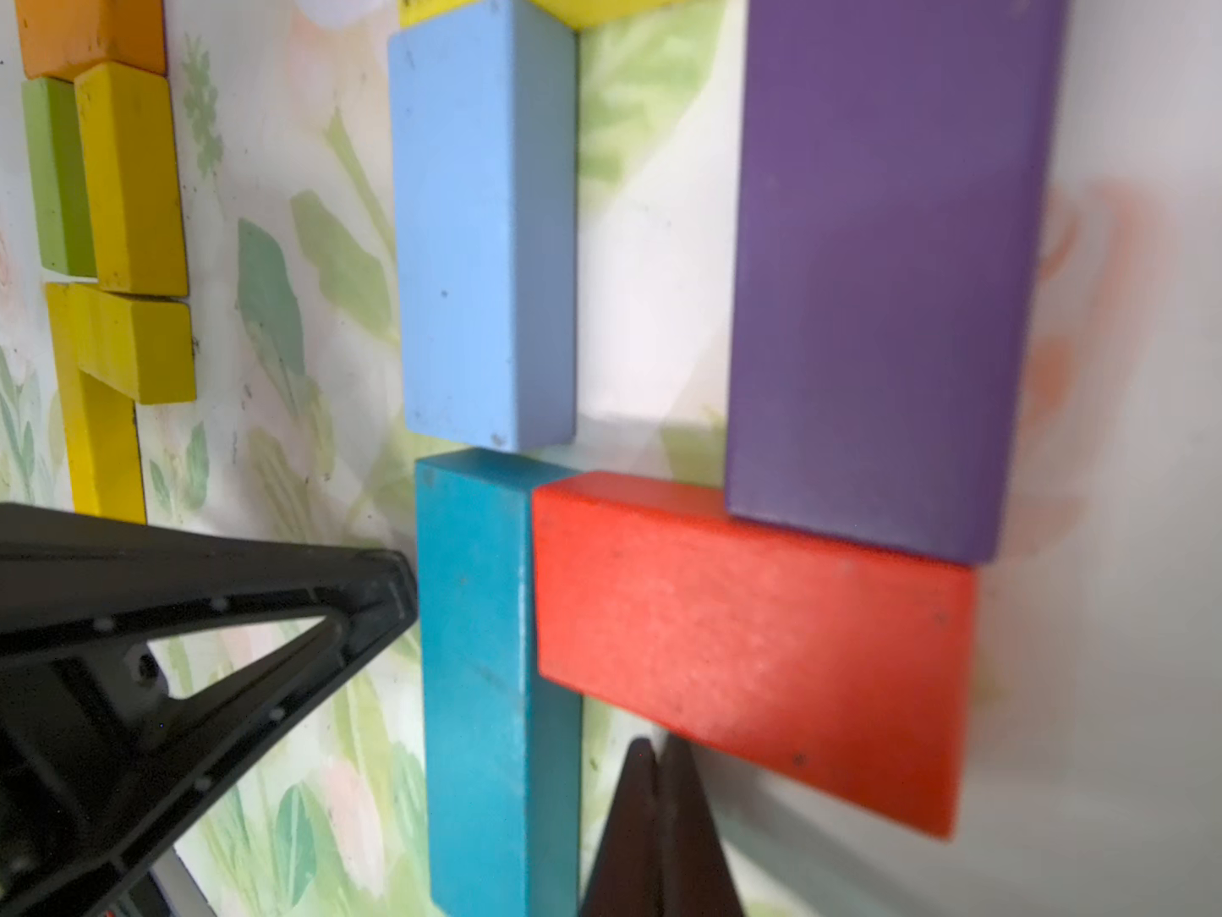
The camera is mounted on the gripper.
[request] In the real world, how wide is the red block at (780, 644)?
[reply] around 3.1 centimeters
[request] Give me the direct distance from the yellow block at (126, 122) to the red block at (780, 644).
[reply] around 22.0 centimeters
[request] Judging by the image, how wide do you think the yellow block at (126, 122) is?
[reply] around 2.7 centimeters
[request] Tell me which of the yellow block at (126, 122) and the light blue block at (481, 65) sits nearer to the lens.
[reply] the light blue block
